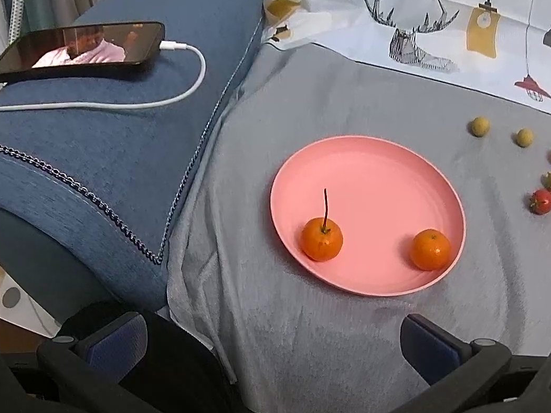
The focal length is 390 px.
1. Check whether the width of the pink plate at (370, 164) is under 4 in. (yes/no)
no
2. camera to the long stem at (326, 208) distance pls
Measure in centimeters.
39.3 cm
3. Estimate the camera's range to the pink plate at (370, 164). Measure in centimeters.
43.1 cm
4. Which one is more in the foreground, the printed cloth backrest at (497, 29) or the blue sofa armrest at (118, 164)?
the blue sofa armrest
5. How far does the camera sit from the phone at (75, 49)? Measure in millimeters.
289 mm
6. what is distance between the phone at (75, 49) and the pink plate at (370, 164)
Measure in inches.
13.0 in
